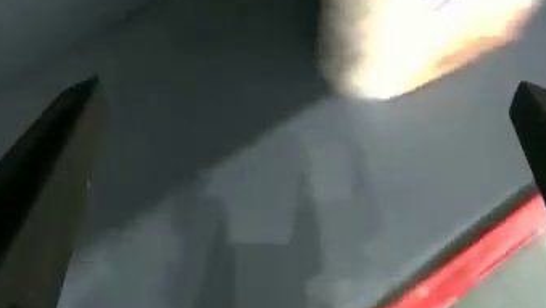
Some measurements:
Q1. Depth reading at the point at (422,276) in mm?
A1. I'd estimate 334 millimetres.

Q2. Distance of the point at (231,107) from the lens in mm?
A2. Close to 393 millimetres.

Q3. What's the depth to the point at (137,115) in mm?
A3. Estimated at 398 millimetres.

